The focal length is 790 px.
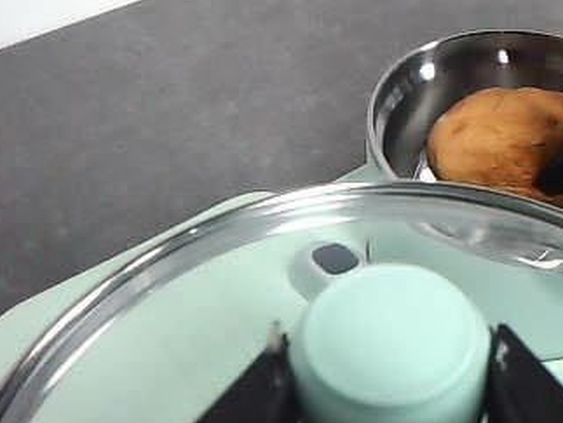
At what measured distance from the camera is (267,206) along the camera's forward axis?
0.190m

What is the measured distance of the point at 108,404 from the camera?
1.151 ft

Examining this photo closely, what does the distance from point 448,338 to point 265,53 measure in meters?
0.555

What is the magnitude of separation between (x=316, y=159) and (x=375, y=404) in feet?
1.520

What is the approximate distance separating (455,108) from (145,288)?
0.844 feet

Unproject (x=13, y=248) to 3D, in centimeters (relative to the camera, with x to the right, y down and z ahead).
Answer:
(-16.5, 2.2, 52.5)

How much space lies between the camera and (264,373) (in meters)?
0.107

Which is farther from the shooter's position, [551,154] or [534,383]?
[551,154]

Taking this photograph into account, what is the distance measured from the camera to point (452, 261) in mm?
354

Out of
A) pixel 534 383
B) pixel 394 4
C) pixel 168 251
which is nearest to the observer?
pixel 534 383

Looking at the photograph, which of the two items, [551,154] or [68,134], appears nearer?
[551,154]

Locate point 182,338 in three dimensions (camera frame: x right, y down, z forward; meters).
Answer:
(-0.044, 0.057, 0.370)

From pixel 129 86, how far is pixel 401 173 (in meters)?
0.298

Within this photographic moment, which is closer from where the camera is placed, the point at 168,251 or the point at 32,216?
the point at 168,251

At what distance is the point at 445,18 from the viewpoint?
66.7 centimetres

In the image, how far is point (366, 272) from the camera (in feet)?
0.402

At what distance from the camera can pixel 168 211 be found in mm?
536

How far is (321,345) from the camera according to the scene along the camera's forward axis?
0.111 meters

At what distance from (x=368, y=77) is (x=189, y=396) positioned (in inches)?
13.48

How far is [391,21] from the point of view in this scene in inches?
26.28

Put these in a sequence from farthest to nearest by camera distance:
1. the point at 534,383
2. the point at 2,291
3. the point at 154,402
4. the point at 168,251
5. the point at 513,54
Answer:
the point at 2,291 → the point at 513,54 → the point at 154,402 → the point at 168,251 → the point at 534,383

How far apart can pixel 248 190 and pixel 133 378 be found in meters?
0.209

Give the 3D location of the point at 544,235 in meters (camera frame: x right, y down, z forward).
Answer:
(0.062, 0.006, 0.181)
